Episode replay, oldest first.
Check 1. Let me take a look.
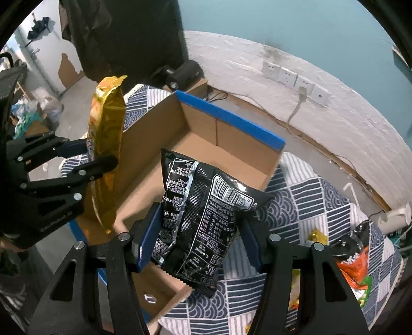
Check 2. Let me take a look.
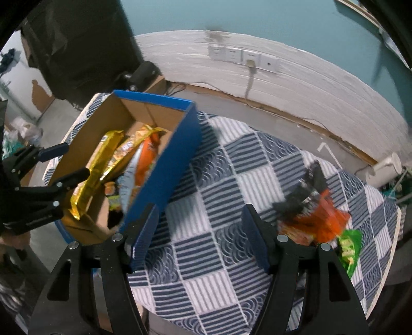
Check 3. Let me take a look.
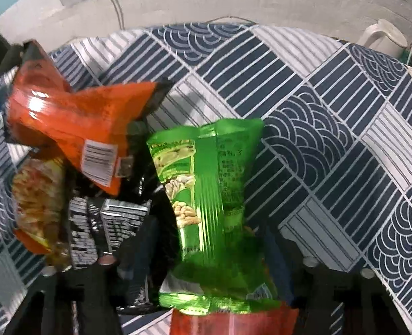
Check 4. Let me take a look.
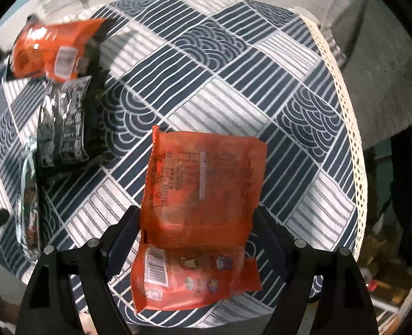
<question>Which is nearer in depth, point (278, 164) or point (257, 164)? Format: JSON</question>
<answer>{"value": "point (257, 164)"}</answer>
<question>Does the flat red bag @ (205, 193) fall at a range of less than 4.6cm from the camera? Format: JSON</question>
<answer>{"value": false}</answer>
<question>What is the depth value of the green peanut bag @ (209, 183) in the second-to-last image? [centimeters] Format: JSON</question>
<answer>{"value_cm": 10.1}</answer>
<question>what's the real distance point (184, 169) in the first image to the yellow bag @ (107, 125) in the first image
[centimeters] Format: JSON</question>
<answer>{"value_cm": 8.5}</answer>
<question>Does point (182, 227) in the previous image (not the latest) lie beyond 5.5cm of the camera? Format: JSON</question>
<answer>{"value": true}</answer>
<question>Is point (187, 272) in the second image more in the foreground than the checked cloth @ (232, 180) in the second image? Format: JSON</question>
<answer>{"value": true}</answer>
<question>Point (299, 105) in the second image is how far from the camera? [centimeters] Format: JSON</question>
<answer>{"value_cm": 64.2}</answer>
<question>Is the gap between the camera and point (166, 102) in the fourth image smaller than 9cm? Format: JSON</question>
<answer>{"value": false}</answer>
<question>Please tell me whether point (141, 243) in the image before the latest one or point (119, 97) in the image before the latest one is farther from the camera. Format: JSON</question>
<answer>{"value": "point (119, 97) in the image before the latest one"}</answer>
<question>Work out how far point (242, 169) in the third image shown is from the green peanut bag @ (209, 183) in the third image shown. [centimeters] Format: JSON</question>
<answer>{"value_cm": 2.0}</answer>
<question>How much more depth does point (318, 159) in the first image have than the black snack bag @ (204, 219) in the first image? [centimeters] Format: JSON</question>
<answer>{"value_cm": 57.2}</answer>
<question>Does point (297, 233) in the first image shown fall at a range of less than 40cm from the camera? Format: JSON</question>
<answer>{"value": true}</answer>
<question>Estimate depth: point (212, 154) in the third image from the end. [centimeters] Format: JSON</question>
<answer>{"value_cm": 31.0}</answer>
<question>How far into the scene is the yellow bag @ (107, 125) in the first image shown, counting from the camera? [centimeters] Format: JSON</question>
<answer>{"value_cm": 12.3}</answer>
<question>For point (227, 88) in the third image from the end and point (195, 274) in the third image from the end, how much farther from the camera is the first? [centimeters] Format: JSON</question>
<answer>{"value_cm": 59.1}</answer>
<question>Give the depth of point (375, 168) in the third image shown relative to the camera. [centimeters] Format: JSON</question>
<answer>{"value_cm": 14.1}</answer>
